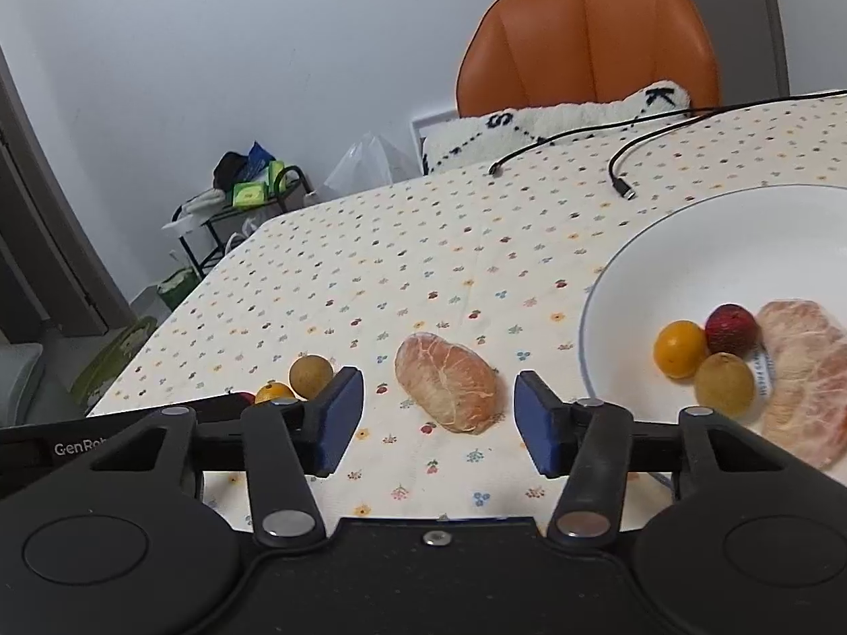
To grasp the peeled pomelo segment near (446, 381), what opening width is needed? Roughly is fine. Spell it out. Four centimetres.
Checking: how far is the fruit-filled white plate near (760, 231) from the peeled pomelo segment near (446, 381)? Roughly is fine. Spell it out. Nineteen centimetres.
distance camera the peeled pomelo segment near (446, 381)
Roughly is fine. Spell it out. Twenty-four centimetres.
